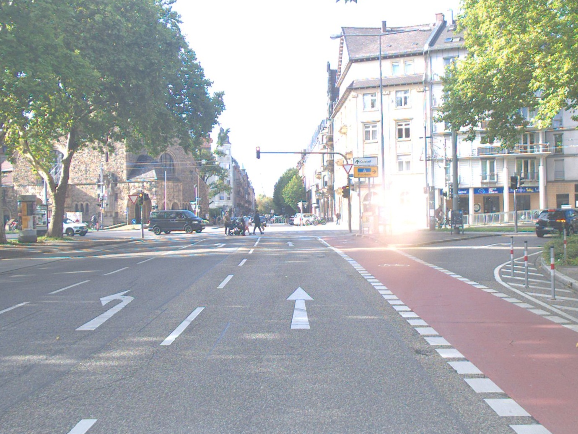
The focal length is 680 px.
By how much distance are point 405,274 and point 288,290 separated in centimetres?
422

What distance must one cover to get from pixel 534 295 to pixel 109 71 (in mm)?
25826

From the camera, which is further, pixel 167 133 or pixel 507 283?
pixel 167 133

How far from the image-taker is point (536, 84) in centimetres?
2817

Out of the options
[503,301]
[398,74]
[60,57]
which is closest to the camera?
[503,301]

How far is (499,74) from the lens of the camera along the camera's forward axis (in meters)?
29.0

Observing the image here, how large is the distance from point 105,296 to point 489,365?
26.3 ft

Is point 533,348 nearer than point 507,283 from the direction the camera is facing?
Yes

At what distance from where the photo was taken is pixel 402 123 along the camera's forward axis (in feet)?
253

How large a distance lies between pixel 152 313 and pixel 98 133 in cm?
4324

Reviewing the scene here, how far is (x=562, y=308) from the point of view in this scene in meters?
10.8

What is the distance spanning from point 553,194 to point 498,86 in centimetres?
4966

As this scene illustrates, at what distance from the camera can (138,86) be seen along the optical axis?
119ft

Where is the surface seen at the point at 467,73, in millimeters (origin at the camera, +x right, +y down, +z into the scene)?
(7978, -6100, 29839)

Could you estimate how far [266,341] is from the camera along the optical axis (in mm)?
8223

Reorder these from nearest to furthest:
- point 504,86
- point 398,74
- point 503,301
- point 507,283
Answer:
point 503,301 → point 507,283 → point 504,86 → point 398,74

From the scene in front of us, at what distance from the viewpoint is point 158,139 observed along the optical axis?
2007 inches

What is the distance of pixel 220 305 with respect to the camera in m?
11.3

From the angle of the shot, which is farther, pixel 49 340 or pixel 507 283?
pixel 507 283

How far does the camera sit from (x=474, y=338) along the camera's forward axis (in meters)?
8.32

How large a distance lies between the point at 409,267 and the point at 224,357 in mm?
11763

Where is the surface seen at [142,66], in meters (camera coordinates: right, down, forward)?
(-7.21, -7.07, 33.58)

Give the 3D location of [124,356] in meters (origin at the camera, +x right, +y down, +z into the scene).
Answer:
(-1.75, 1.42, 7.33)
